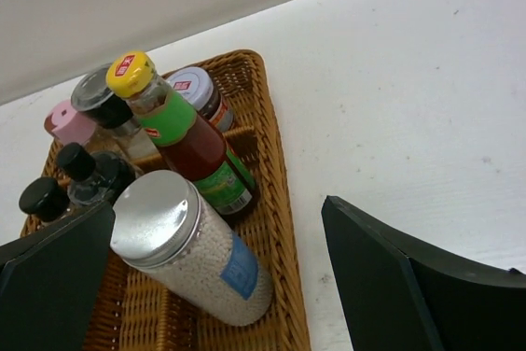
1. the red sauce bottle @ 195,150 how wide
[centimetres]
4.3
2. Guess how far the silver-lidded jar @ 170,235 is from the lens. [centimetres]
19.9
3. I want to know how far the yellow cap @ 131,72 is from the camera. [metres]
0.234
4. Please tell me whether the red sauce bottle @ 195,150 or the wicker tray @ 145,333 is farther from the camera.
wicker tray
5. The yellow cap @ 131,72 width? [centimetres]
3.1
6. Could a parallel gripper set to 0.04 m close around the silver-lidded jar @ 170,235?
no
